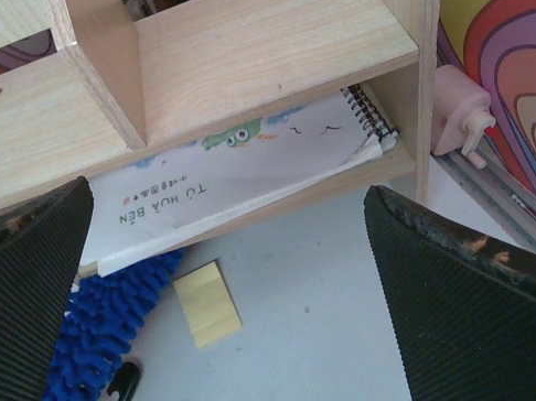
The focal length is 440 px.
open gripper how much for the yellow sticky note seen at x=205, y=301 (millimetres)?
About 52mm
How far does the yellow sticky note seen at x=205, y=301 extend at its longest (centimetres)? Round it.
About 8cm
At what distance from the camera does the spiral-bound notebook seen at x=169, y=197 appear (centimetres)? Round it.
About 39cm
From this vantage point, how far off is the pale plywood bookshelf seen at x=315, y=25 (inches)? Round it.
About 12in
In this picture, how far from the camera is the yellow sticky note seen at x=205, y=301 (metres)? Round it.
About 0.47m
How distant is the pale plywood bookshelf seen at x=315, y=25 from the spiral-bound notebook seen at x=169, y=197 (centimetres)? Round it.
About 20cm
